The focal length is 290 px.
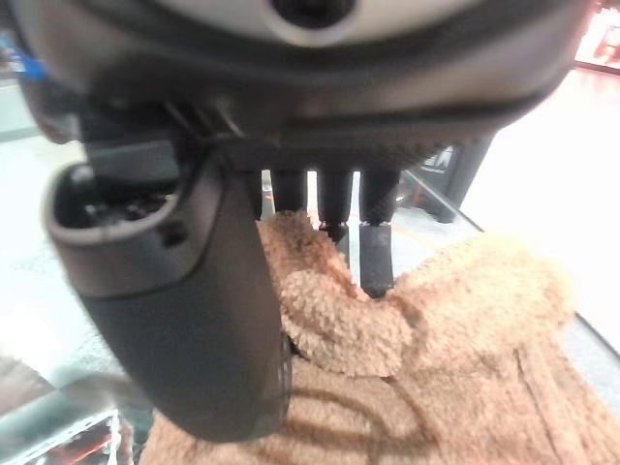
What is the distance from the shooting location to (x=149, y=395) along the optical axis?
0.062 m

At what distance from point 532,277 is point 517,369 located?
0.100 ft

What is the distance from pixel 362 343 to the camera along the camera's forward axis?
80mm

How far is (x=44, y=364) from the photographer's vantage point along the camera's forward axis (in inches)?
6.76

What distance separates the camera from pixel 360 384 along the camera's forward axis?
8.5 centimetres

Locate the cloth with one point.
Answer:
(455, 330)

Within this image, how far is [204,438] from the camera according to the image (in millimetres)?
73

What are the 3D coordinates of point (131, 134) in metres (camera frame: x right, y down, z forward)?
(-0.030, -0.018, 0.049)

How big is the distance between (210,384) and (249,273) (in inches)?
0.97

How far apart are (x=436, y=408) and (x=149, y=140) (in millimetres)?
98

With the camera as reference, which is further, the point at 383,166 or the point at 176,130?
the point at 383,166

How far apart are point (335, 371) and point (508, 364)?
0.058 meters

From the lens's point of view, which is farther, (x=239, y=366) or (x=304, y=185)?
(x=304, y=185)

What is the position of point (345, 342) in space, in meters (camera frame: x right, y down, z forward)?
(0.010, 0.028, 0.080)

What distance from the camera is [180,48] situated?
0.139ft

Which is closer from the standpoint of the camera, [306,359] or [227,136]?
[227,136]

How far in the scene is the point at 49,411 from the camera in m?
0.146

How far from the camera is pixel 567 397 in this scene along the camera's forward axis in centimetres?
9.5
